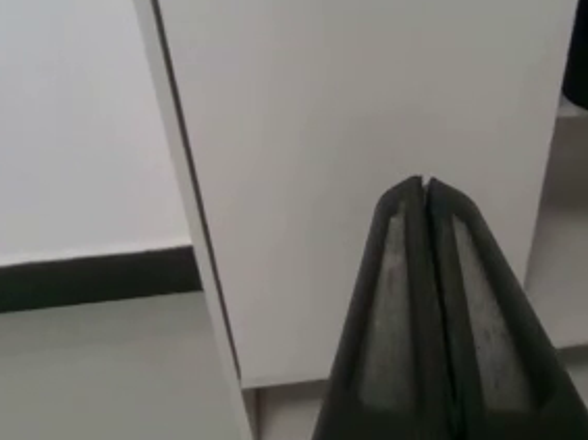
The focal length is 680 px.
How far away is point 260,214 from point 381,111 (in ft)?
0.45

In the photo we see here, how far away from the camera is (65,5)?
723mm

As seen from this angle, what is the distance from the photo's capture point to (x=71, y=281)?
956 mm

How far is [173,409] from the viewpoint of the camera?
0.86 m

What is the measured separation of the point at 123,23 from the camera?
0.73m

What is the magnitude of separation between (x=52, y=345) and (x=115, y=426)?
15.8cm

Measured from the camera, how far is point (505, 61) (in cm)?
48.6

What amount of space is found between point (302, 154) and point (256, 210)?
0.221ft

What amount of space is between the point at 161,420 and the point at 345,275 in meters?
0.36

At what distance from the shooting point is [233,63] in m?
0.48

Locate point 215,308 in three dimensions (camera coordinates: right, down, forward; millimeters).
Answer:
(-71, 82, 640)

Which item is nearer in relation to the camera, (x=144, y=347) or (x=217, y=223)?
(x=217, y=223)

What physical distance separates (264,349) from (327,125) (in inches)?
10.80

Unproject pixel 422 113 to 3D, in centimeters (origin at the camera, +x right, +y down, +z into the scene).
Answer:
(10.0, -8.2, 51.3)

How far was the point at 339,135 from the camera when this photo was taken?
0.52 metres

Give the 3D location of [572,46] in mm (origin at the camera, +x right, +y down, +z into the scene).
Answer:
(276, -172, 643)

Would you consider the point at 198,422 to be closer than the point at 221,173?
No

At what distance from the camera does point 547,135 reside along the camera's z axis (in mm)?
532

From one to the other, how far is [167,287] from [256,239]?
16.74 inches

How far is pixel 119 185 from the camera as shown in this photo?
87.8 cm

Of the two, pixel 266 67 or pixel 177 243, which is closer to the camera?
pixel 266 67

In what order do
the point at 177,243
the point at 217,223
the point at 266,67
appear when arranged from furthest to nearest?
the point at 177,243 > the point at 217,223 > the point at 266,67

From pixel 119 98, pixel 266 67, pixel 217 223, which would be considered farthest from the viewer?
pixel 119 98
